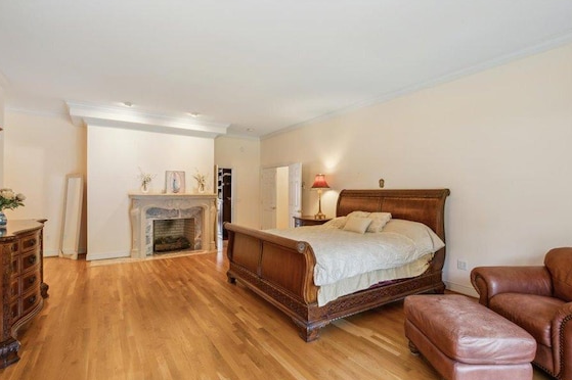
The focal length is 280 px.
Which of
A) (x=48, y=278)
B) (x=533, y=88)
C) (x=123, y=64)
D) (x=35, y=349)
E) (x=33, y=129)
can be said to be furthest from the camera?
(x=33, y=129)

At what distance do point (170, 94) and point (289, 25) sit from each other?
2.67 meters

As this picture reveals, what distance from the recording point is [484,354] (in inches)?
66.4

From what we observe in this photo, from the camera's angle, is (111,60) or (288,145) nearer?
(111,60)

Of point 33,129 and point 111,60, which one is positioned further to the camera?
point 33,129

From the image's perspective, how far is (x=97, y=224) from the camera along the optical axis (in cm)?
548

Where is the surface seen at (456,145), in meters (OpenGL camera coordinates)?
(2.20, 0.57, -3.57)

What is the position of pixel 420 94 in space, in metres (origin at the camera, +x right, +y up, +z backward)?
(1.94, 1.38, -4.03)

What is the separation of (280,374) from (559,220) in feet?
9.98

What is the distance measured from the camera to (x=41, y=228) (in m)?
3.07

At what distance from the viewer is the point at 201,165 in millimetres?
6507

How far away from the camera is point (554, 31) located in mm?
2623

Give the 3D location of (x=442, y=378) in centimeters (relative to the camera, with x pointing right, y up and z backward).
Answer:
(113, -135, -197)

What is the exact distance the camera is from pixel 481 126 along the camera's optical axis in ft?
11.0

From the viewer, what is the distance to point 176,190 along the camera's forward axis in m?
6.14

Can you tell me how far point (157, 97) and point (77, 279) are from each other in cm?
302

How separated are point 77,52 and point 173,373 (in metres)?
3.37

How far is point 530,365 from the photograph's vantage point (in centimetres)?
173

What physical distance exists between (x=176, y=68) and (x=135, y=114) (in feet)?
8.05

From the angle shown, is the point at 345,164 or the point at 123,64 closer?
the point at 123,64

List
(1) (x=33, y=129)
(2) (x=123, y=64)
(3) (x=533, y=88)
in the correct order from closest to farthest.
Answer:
(3) (x=533, y=88), (2) (x=123, y=64), (1) (x=33, y=129)

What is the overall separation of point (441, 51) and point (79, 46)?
385cm

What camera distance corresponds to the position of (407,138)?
4.17m
